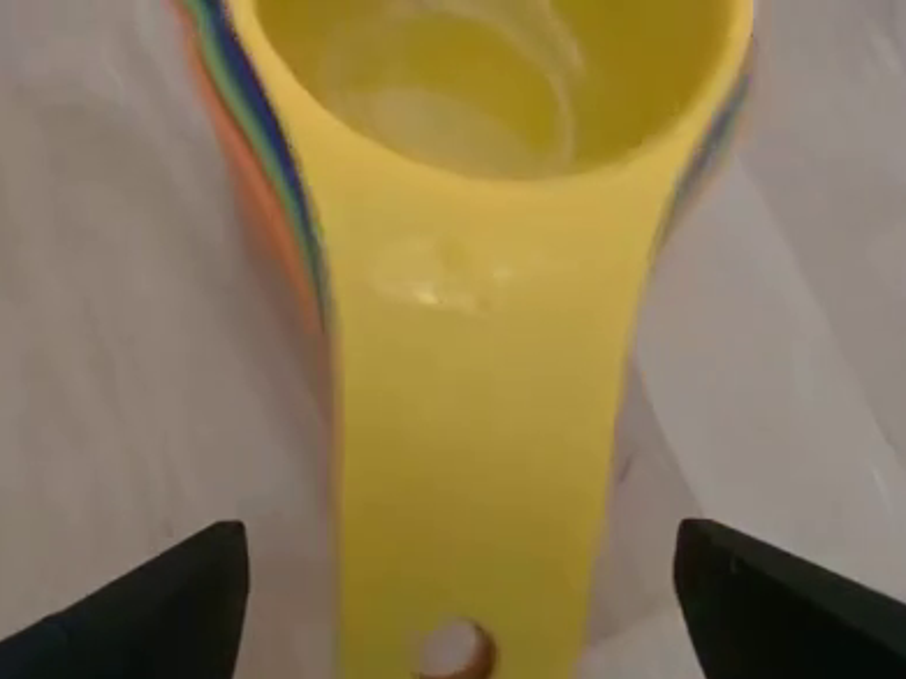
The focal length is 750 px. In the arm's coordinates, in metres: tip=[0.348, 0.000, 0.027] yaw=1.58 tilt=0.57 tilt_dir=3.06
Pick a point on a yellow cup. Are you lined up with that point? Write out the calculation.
Yellow cup: at (471, 443)
Where the gripper would land: (458, 549)
Offset right in the image ≈ -0.002 m
Offset up in the image ≈ 0.011 m
Image right, in the arm's axes = (cos(yaw), sin(yaw)) = (cos(1.58), sin(1.58)) = (-0.009, 1.000)
Image up, in the arm's axes = (-sin(yaw), cos(yaw)) = (-1.000, -0.009)
Move = offset right × image right + offset up × image up = -0.002 × (-0.009, 1.000) + 0.011 × (-1.000, -0.009) = (-0.011, -0.002) m
Goal = tip + move = (0.348, 0.000) + (-0.011, -0.002) = (0.337, -0.002) m
Length of the move = √((-0.011)² + (-0.002)²) = 0.011 m
Lined up (within 0.02 m)? 0.011 < 0.02, so yes
